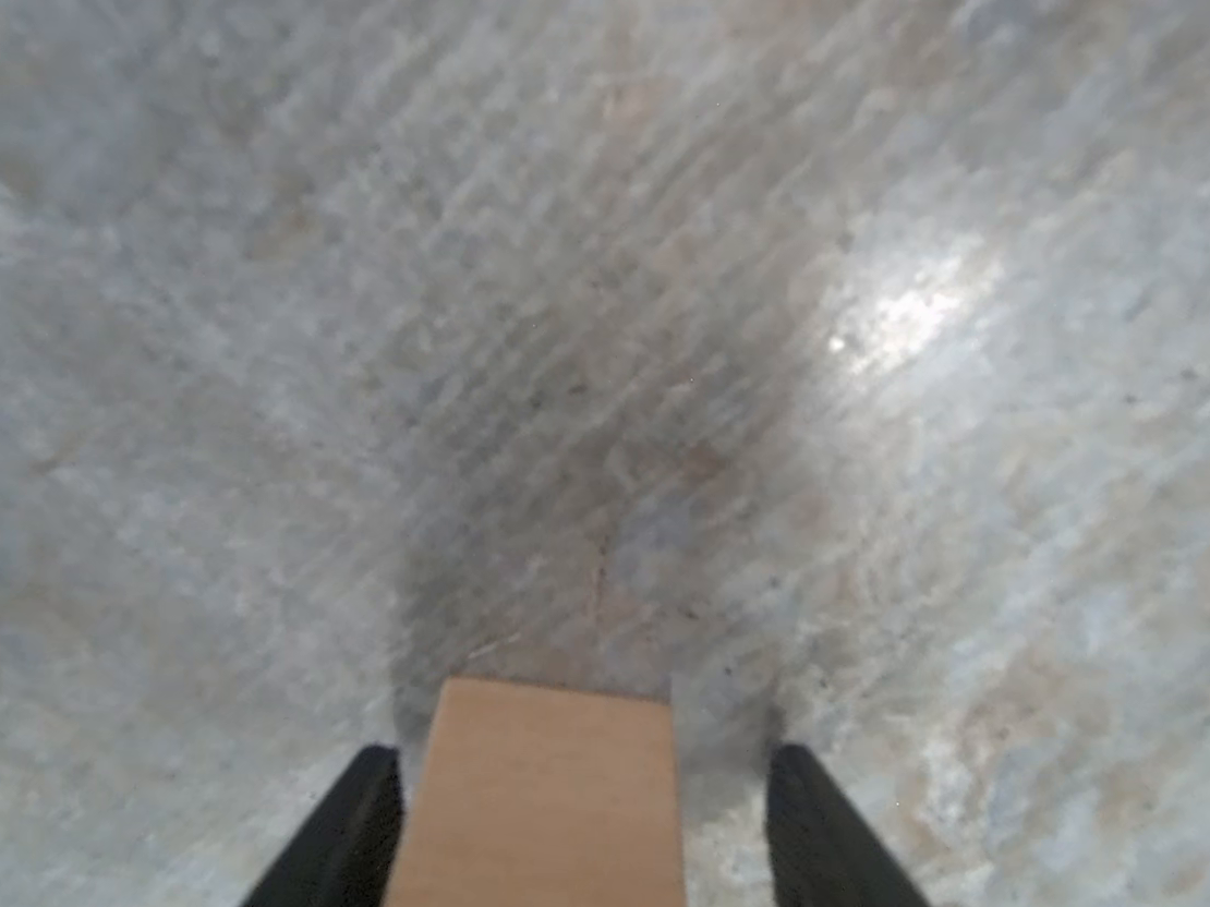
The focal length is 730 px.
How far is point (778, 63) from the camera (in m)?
0.066
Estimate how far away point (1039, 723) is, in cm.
9.4
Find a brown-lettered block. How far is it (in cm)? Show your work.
Location: (533, 894)
Edges: (400, 839), (680, 839)
Apparent size = 680 − 400 = 280 px
Actual size ≈ 2.9 cm
Depth = focal length × actual size / apparent size = 730 × 2.9 / 280 = 7.6 cm
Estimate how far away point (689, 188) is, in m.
0.071
